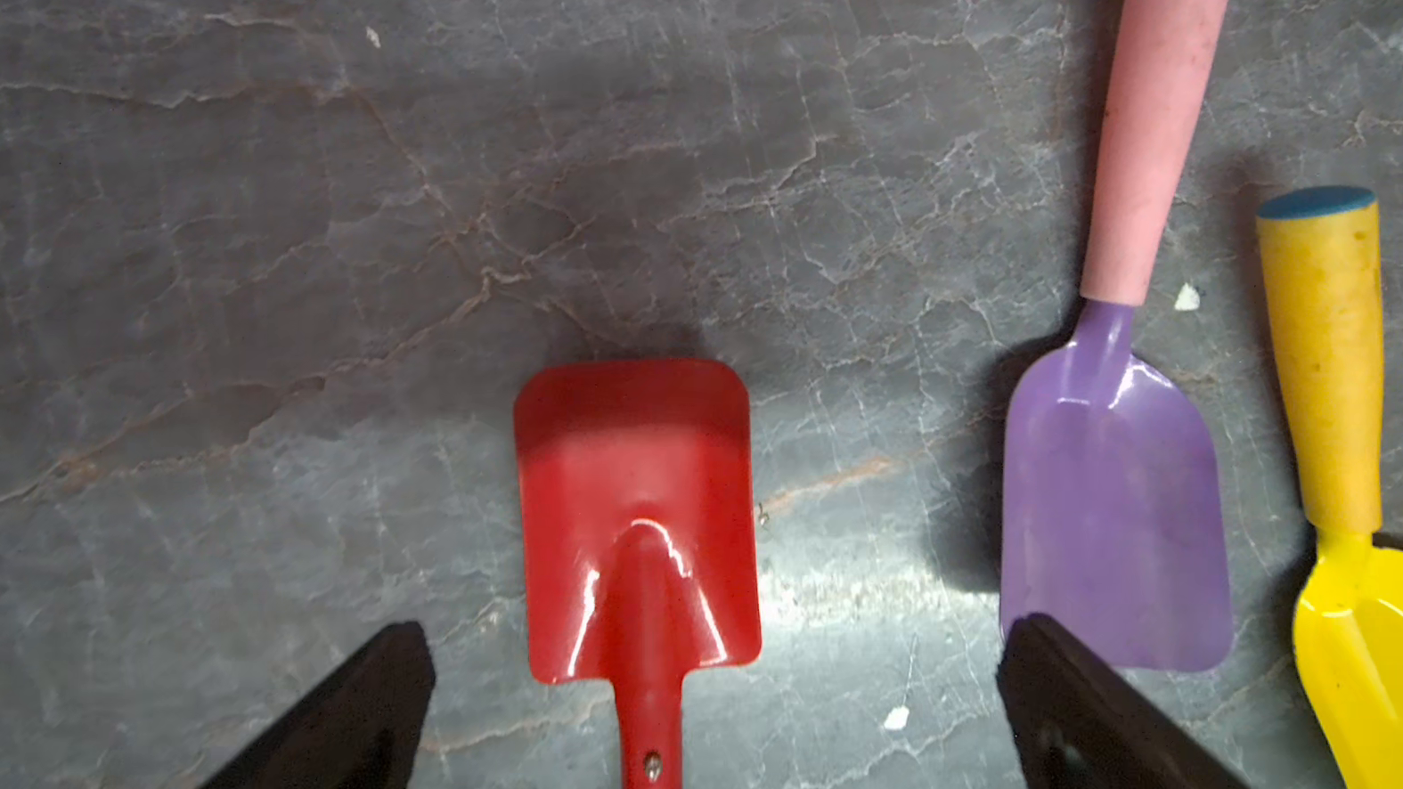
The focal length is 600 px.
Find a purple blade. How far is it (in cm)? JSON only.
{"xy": [1112, 487], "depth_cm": 18.7}
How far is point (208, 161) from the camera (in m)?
0.17
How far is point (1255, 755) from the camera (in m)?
0.20
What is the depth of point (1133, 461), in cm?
18.8
